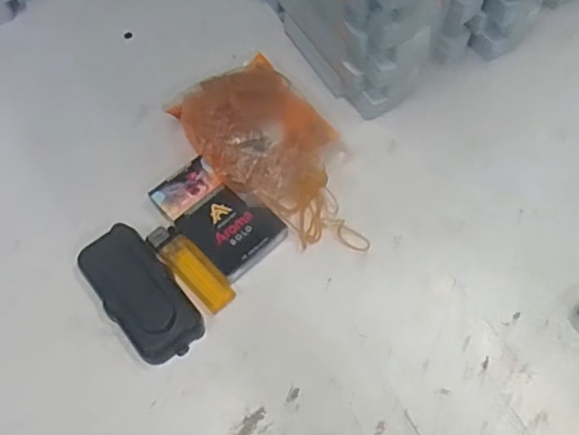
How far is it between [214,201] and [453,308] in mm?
196

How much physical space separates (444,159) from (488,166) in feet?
0.12

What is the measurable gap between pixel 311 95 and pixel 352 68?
0.158 ft

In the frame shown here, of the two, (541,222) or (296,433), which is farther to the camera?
(541,222)

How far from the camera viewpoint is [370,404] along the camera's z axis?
38.8 centimetres

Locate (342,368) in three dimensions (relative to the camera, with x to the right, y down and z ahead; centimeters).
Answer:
(3.7, 10.6, 39.8)

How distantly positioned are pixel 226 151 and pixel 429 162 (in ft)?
0.55

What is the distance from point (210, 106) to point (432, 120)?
19.0 centimetres

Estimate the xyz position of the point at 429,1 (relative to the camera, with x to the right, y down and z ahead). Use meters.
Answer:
(0.098, -0.152, 0.399)

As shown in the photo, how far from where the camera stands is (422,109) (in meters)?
0.49

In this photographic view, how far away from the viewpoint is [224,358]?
40.4 cm

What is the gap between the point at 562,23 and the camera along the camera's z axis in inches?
20.99

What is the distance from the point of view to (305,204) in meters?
0.45

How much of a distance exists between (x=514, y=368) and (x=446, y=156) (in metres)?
0.18

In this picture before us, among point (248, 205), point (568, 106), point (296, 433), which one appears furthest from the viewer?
point (568, 106)

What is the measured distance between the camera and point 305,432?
1.253 feet

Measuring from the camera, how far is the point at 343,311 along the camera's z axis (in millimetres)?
417

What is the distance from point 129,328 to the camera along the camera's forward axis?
389 mm

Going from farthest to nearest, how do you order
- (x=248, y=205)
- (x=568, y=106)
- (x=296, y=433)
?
1. (x=568, y=106)
2. (x=248, y=205)
3. (x=296, y=433)

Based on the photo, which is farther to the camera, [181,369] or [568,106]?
[568,106]

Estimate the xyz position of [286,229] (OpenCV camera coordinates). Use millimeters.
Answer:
(-2, 9, 433)

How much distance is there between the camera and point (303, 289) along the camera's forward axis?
0.42 meters

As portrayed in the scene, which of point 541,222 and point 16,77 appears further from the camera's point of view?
point 16,77
